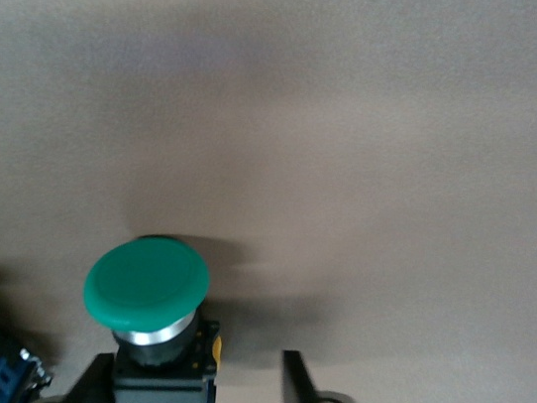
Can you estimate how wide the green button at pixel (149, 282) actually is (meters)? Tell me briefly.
The estimated width of the green button at pixel (149, 282) is 0.038 meters.

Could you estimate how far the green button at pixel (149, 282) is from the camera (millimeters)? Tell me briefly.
From the lens, the green button at pixel (149, 282) is about 117 millimeters away.

